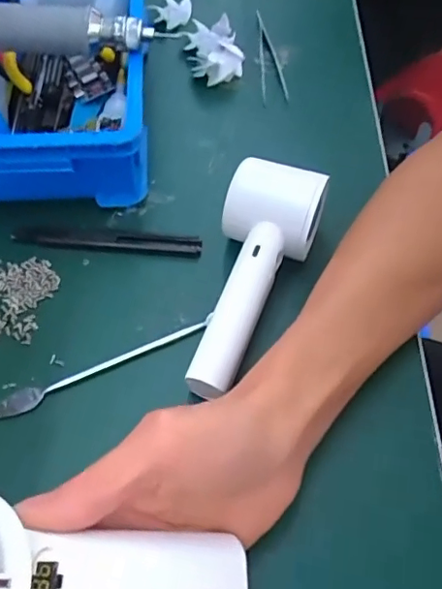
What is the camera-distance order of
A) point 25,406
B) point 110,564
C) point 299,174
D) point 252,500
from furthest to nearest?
point 299,174
point 25,406
point 252,500
point 110,564

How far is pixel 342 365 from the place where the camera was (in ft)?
0.952

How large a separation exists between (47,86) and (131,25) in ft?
0.270

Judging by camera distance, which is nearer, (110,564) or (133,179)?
(110,564)

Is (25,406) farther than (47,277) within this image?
No

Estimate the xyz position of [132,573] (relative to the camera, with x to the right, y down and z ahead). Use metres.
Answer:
(-0.034, 0.106, 0.218)

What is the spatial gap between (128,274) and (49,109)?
0.145m

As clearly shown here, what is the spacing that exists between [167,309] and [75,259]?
7.6 cm

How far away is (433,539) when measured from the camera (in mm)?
344

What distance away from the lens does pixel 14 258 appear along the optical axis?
1.228ft

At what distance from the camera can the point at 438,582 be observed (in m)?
0.336

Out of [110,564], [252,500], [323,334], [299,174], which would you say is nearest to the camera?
[110,564]

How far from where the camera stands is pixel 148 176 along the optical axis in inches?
16.21

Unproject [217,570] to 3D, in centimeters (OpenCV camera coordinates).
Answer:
(-0.2, 11.4, 24.2)

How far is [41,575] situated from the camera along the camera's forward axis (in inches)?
7.79

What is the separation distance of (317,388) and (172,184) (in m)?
0.201

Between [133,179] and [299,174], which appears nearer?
[299,174]

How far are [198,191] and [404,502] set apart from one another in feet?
0.794

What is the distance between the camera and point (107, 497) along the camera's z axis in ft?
0.706

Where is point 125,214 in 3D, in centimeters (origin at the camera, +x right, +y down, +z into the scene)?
(-6.9, -5.8, 39.6)

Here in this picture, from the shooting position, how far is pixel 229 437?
242 mm

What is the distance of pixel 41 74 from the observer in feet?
1.367

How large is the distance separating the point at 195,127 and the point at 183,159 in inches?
1.75
